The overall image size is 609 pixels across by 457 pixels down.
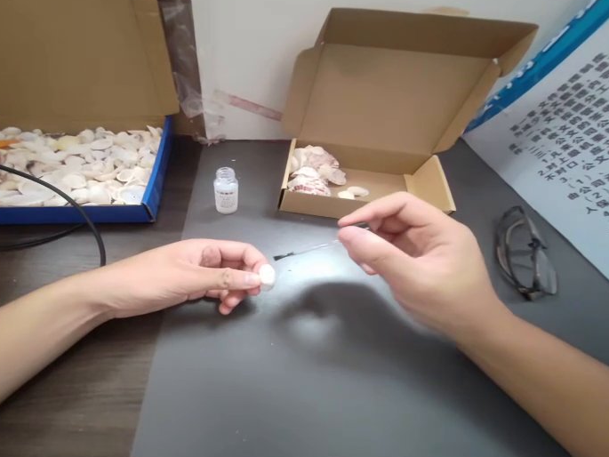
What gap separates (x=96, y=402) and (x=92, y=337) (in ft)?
0.187

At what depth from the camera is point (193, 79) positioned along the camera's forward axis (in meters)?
0.304

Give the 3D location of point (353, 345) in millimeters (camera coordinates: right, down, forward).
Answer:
(37, 126, 237)

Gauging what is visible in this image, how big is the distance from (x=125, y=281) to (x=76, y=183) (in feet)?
0.699

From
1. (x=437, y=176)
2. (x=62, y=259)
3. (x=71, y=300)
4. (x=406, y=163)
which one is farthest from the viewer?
(x=406, y=163)

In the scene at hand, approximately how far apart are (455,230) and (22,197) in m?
0.388

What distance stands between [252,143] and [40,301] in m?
0.352

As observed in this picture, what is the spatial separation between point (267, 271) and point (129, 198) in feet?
0.631

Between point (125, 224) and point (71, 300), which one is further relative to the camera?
point (125, 224)

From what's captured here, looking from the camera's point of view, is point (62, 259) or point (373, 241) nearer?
point (373, 241)

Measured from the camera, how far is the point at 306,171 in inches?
13.04

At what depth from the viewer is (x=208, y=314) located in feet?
0.721

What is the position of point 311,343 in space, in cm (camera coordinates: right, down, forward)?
(0.4, 12.2, 22.7)

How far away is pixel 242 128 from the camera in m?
0.379

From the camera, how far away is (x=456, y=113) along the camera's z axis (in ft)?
1.120

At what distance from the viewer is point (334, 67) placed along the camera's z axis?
305mm

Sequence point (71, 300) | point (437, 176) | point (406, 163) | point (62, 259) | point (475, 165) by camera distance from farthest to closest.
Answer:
point (475, 165)
point (406, 163)
point (437, 176)
point (62, 259)
point (71, 300)

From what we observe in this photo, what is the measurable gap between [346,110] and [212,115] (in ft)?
0.531

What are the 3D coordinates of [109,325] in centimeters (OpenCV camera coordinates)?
(-15.6, 10.4, 19.7)

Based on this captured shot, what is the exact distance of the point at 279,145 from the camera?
409 millimetres

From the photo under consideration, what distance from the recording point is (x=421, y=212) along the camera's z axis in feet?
0.606

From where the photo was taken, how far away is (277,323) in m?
0.229

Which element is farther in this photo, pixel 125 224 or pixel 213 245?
pixel 125 224
